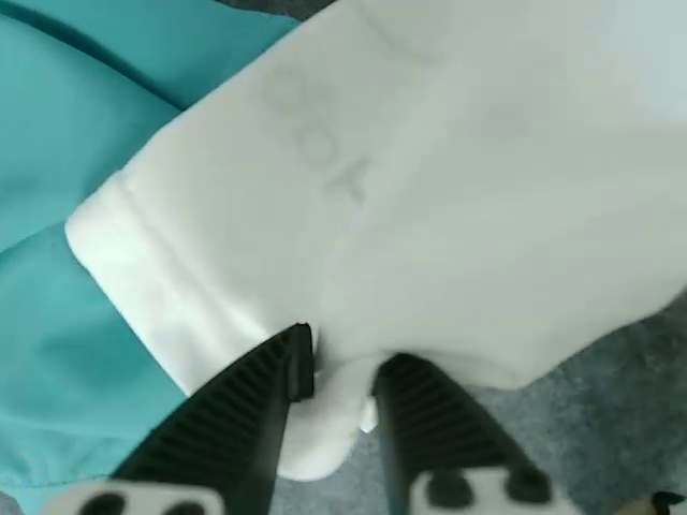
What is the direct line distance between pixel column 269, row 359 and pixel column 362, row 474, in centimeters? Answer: 13.7 centimeters
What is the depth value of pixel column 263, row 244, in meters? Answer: 0.147 meters
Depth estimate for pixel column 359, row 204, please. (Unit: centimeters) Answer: 15.1 centimeters
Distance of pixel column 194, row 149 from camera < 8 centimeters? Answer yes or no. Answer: No
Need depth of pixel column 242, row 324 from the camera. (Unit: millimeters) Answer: 145 millimeters
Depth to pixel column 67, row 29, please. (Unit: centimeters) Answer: 14.4 centimeters
